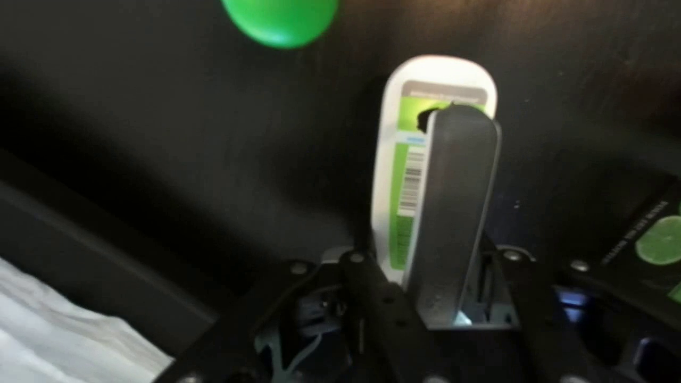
Q: Hey, which is nearer the camera, the point at (579, 97) or the point at (147, 293)?
A: the point at (147, 293)
Q: please estimate depth for the scrub brush seen at (396, 163)
Report lengths in inches.
A: about 6 inches
Q: So how far away from us is the point at (125, 70) in this picture? Report lengths in inches.
A: about 6 inches
Q: The point at (326, 316) and the point at (56, 74): which one is nearer to the camera?
A: the point at (326, 316)
Q: How far off is the point at (357, 31) from the point at (579, 97)? Report lengths in inches.
A: about 4 inches
Q: Estimate the camera's range to the point at (357, 31). Report lengths in inches.
A: about 6 inches
